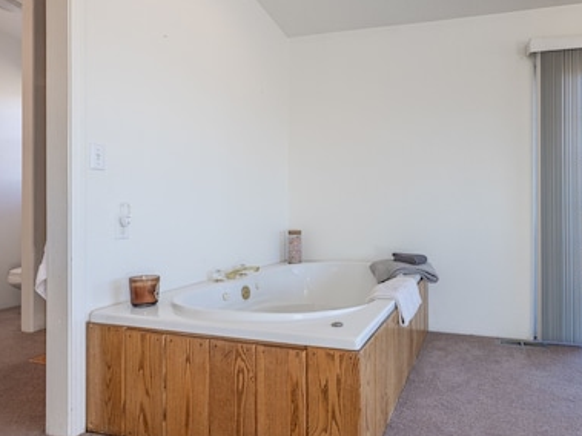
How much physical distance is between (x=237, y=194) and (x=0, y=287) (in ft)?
8.53

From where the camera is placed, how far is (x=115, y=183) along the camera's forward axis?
6.26ft

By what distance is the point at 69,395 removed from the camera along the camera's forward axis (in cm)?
176

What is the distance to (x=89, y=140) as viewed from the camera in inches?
70.4

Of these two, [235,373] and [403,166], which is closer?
[235,373]

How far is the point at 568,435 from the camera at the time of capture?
4.68ft

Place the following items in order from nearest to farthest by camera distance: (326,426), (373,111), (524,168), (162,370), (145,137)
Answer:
(326,426) < (162,370) < (145,137) < (524,168) < (373,111)

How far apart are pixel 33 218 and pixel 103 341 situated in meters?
1.32

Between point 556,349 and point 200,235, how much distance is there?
2.35m

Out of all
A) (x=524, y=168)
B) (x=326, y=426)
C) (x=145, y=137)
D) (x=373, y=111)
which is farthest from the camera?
(x=373, y=111)

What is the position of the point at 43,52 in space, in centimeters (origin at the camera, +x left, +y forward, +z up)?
(146, 275, 102)

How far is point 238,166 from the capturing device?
2734 mm

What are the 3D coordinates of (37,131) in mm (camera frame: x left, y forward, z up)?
(1469, 2710, 526)

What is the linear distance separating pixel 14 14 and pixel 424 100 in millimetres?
3378

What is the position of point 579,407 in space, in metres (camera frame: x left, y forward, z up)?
(-1.33, 1.61, -0.88)

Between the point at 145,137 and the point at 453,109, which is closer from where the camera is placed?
the point at 145,137

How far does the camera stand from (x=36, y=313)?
3.07 meters

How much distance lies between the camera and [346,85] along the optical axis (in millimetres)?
3084

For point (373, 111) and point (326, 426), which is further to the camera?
point (373, 111)

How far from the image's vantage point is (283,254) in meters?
3.28

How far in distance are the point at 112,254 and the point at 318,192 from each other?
5.59ft

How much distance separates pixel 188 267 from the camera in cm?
232

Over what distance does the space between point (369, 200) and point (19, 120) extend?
3273mm
